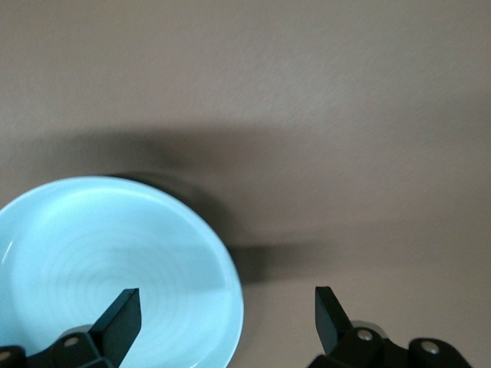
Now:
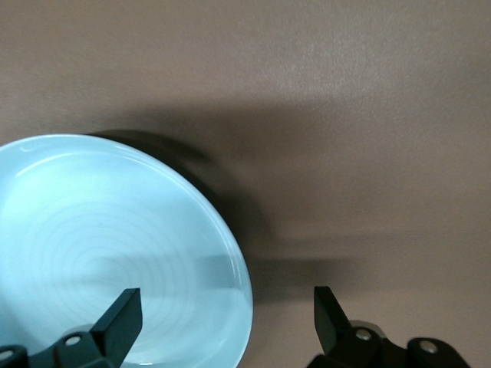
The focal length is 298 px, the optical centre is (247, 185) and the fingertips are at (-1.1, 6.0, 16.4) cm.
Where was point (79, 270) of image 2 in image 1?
[85, 274]
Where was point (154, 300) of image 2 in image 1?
[151, 298]
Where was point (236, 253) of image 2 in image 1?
[224, 255]
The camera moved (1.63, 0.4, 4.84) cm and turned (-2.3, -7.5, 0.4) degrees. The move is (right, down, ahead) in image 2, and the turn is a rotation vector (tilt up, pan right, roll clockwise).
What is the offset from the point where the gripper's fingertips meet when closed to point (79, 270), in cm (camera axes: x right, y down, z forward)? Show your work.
In image 1: (85, 274)
Lens distortion: small
With the camera's turn undone = (85, 274) rotated by (2.3, 7.5, -0.4) degrees = (134, 257)
Disparity in x = 134 - 79 = 55 px
Pixels from centre = 134 - 247 = -113 px
Depth = (focal length * move right - pixels from centre * move ahead) / disparity = (298 * 1.63 - (-113) * 4.84) / 55 = (485.74 - (-546.92)) / 55 = 1032.66 / 55 = 18.8 cm
Right of the camera ≈ -10.8 cm
Down from the camera ≈ 5.4 cm
From the fingertips = (right, down, depth) - fingertips = (-10.8, 5.4, 18.8) - (-1.1, 6.0, 16.4) = (-9.7, -0.6, 2.4) cm
Is that point where the fingertips would close? no
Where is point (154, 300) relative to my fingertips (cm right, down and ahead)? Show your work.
In image 1: (151, 298)
Lens distortion: small
With the camera's turn undone = (151, 298) rotated by (2.3, 7.5, -0.4) degrees = (194, 282)
Disparity in x = 194 - 154 = 40 px
Pixels from centre = 194 - 247 = -53 px
Depth = (focal length * move right - pixels from centre * move ahead) / disparity = (298 * 1.63 - (-53) * 4.84) / 40 = (485.74 - (-256.52)) / 40 = 742.26 / 40 = 18.6 cm
Right of the camera = (x - centre x) * depth / focal length = (154 - 247) * 18.6 / 298 = -5.8 cm
Down from the camera = (y - centre y) * depth / focal length = (300 - 185) * 18.6 / 298 = 7.2 cm
From the fingertips = (right, down, depth) - fingertips = (-5.8, 7.2, 18.6) - (-1.1, 6.0, 16.4) = (-4.7, 1.2, 2.2) cm
Is that point where the fingertips would close? no
